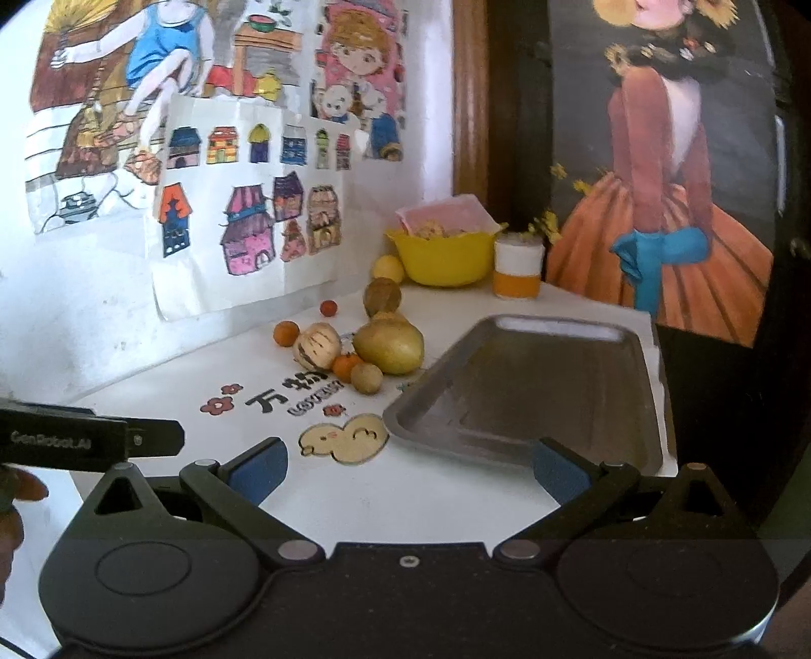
For grasp planning, which is the physically smaller object: the small brownish-yellow fruit near (367,378) or the big yellow-green fruit near (393,346)?
(a) the small brownish-yellow fruit (b) the big yellow-green fruit
(a) the small brownish-yellow fruit
In terms of the image's left and right, which way does the big yellow-green fruit near (393,346) go to reach the bare tray near (519,380)?
(a) left (b) right
(b) right
in this photo, which way does the small brownish-yellow fruit near (367,378) have to slide to end up at the bare tray near (519,380): right or left?
(a) left (b) right
(b) right
Starting from the bare tray near (519,380), which way in the image do you go to reach the yellow bowl near (460,259): up or down?
(a) up (b) down
(a) up
Is the big yellow-green fruit near (393,346) supposed to come closer to the camera or go farther from the camera to get to the yellow bowl near (460,259)?
(a) farther (b) closer
(a) farther
